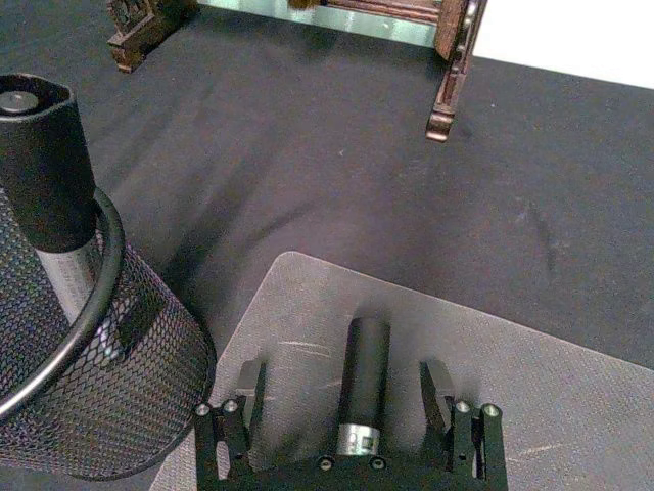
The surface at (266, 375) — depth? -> The camera is 186 mm from the surface at (266, 375).
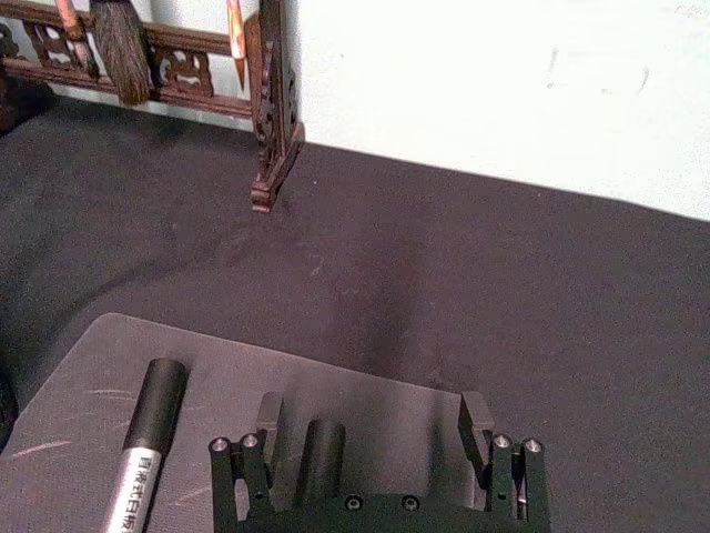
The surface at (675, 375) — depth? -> The camera is 260 mm from the surface at (675, 375).
